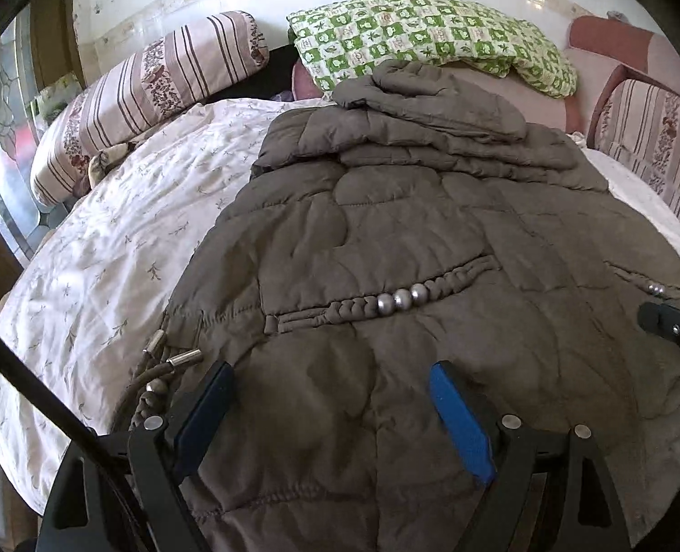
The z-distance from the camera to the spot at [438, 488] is 7.4 centimeters.
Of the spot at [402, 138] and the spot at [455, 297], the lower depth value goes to the spot at [455, 297].
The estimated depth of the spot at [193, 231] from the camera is 24.8 centimeters.
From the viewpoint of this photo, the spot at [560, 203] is 21.9 centimeters away.
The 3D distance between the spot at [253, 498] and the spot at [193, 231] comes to 24.4 centimeters.
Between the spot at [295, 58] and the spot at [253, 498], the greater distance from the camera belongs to the spot at [295, 58].
